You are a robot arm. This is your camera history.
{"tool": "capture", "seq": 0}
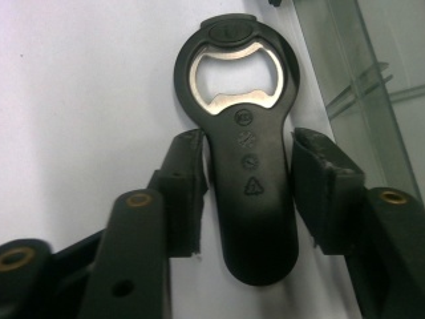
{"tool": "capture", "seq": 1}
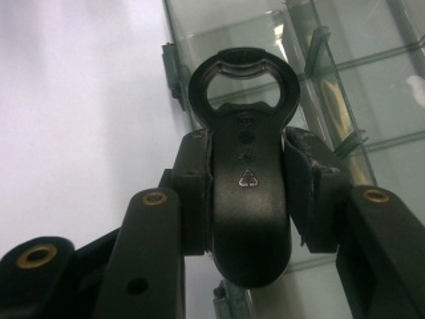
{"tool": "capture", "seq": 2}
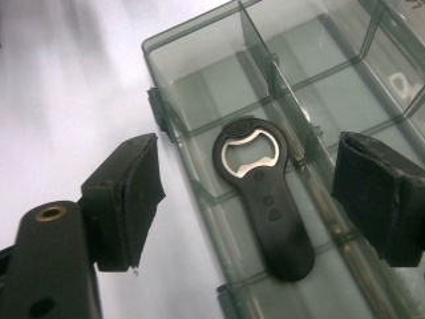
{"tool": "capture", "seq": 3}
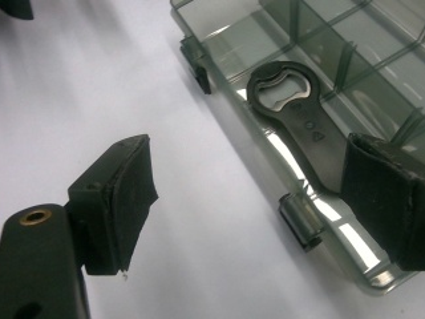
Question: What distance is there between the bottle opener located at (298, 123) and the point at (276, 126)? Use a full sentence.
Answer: The real-world distance between the bottle opener located at (298, 123) and the point at (276, 126) is approximately 0.5 inches.

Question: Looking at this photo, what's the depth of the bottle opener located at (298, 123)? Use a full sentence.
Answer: The camera sees the bottle opener located at (298, 123) at a depth of 6.6 inches.

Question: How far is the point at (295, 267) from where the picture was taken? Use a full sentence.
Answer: In this image, the depth of the point at (295, 267) is roughly 5.8 inches.

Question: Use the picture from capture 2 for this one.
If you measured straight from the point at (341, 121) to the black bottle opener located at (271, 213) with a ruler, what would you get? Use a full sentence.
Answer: Taking depth into account, the point at (341, 121) and the black bottle opener located at (271, 213) are 2.9 inches apart.

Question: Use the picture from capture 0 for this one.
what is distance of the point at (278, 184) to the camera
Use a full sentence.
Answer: The estimated depth of the point at (278, 184) from the camera is 3.4 inches.

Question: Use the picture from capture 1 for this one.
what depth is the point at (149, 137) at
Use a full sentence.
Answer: The distance between the camera and the point at (149, 137) comes out to 6.7 inches.

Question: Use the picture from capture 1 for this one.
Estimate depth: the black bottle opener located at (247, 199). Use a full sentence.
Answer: The photo places the black bottle opener located at (247, 199) at a depth of 3.3 inches.

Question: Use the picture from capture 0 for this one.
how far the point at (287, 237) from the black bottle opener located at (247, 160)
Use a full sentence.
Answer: The straight-line distance between the point at (287, 237) and the black bottle opener located at (247, 160) is 1.0 inches.

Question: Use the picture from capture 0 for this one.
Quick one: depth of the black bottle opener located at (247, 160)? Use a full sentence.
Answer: From where the picture was taken, the black bottle opener located at (247, 160) is about 3.5 inches away.

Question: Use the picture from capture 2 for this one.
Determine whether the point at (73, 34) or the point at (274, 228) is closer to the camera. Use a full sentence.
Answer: Between the point at (73, 34) and the point at (274, 228), the one that comes first in depth is the point at (274, 228).

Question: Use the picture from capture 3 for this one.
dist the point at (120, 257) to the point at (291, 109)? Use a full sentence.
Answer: Going straight from the point at (120, 257) to the point at (291, 109) covers 5.3 inches.

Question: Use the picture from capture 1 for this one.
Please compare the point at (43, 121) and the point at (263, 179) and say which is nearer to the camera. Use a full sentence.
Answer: Comparing the point at (43, 121) and the point at (263, 179), the smaller distance from the camera belongs to the point at (263, 179).

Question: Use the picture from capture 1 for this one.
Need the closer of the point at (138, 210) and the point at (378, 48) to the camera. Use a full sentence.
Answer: Comparing the point at (138, 210) with the point at (378, 48), the nearer to the camera is the point at (138, 210).

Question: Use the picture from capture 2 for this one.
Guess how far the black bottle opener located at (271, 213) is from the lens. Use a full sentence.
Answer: The z-distance from the camera to the black bottle opener located at (271, 213) is 6.1 inches.

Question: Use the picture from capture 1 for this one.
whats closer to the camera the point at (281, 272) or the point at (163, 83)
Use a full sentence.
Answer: Measured from the camera, the closer of the point at (281, 272) and the point at (163, 83) is the point at (281, 272).

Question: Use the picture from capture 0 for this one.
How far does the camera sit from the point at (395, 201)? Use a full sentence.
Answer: The range from the camera to the point at (395, 201) is 2.6 inches.

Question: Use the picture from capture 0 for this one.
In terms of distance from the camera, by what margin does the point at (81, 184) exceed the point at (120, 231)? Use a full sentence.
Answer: The distance from the camera to the point at (81, 184) exceeds that to the point at (120, 231) by 2.0 inches.

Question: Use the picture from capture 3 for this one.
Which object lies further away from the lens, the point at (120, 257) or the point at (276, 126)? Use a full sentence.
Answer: Of the point at (120, 257) and the point at (276, 126), the camera is farther from the point at (276, 126).

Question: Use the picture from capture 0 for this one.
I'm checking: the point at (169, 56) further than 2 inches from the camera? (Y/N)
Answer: Y

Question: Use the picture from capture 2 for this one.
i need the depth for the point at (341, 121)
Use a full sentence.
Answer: The depth of the point at (341, 121) is 6.8 inches.

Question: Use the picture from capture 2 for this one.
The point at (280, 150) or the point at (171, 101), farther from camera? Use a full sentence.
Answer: From the camera's viewpoint, the farther of the point at (280, 150) and the point at (171, 101) is the point at (171, 101).

